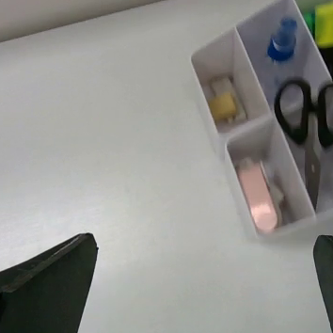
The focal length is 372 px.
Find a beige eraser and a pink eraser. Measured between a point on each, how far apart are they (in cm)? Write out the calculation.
Beige eraser: pixel (224, 104), depth ≈ 38.3 cm
Pink eraser: pixel (259, 193), depth ≈ 32.6 cm
Gap across the image ≈ 9.5 cm
Depth gap = 38.3 - 32.6 = 5.7 cm
Straight-line distance = √(gap across the image² + depth gap²) = √(9.5² + 5.7²) = 11.1 cm
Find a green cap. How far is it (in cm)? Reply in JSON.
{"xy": [307, 14], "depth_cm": 33.6}
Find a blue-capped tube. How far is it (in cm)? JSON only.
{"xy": [283, 41], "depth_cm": 32.1}
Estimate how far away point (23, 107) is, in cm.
41.8
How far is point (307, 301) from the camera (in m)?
0.369
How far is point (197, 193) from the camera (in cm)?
39.5
